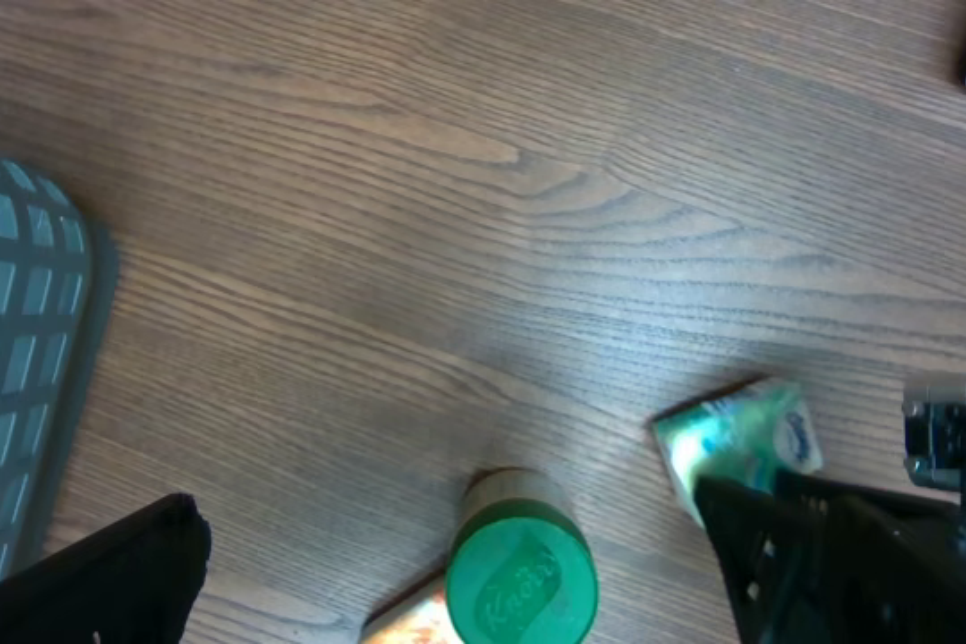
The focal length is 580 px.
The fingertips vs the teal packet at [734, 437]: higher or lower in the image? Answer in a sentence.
The fingertips are lower in the image.
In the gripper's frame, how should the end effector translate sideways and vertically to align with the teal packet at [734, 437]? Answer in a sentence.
Aligning the claw with the teal packet at [734, 437] in the gripper's frame takes 12.7 cm right and 11.1 cm down.
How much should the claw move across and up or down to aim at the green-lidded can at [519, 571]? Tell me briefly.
1.4 cm right and 12.8 cm down, then it's aligned.
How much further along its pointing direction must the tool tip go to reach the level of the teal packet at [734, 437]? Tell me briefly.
17.1 cm in the pointing direction.
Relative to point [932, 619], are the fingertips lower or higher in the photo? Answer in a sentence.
The fingertips are higher in the photo.
